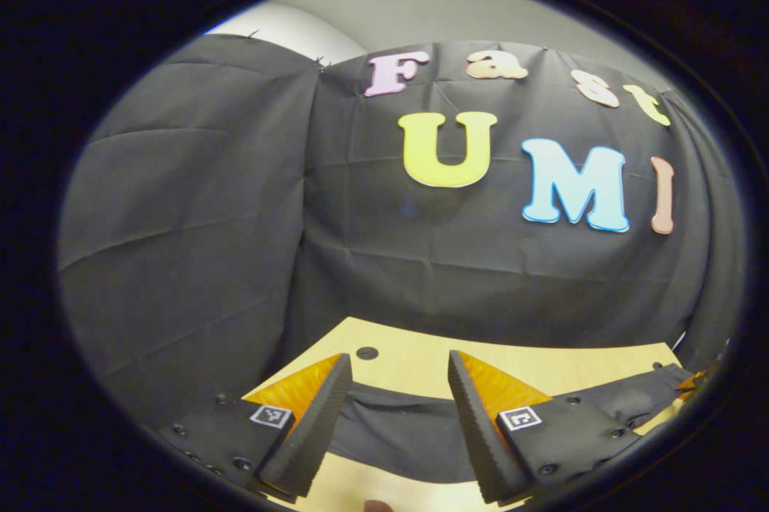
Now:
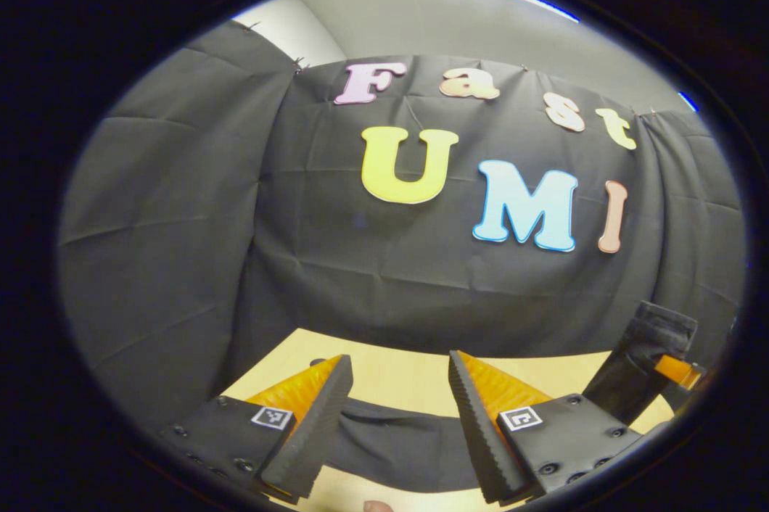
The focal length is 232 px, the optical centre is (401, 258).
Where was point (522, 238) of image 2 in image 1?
[574, 218]
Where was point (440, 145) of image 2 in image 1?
[479, 126]
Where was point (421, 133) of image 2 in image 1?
[457, 116]
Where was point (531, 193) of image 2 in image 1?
[579, 170]
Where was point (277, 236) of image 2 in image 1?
[327, 228]
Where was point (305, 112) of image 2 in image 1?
[339, 107]
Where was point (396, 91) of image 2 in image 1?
[424, 78]
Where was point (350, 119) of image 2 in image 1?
[384, 109]
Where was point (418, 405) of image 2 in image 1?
hidden
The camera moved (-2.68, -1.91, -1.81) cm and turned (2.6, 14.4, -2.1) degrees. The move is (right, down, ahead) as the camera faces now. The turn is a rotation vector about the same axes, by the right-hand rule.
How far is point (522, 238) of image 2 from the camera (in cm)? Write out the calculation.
In image 1: (574, 218)
Lens distortion: too large to triangulate
Depth by eye ≈ 74.2 cm
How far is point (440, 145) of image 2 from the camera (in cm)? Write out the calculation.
In image 1: (479, 126)
Lens distortion: too large to triangulate
Depth by eye ≈ 76.6 cm
